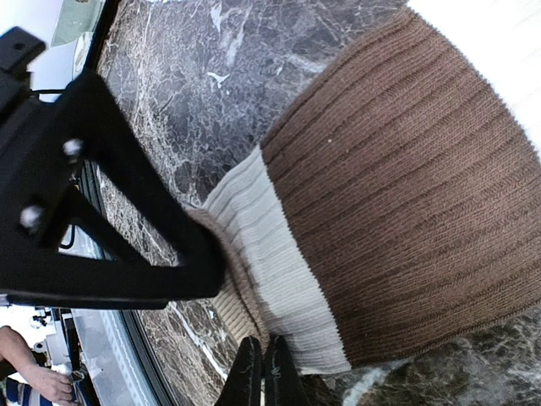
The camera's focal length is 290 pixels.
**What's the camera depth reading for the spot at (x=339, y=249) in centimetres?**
7.5

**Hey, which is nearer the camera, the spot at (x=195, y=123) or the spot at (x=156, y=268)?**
spot at (x=156, y=268)

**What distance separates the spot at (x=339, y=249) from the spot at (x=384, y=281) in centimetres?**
1.5

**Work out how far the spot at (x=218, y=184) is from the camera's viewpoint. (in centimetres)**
11.4

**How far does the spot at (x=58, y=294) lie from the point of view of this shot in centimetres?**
5.6

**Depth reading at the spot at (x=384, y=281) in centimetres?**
6.5

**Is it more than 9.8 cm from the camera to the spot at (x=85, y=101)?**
No

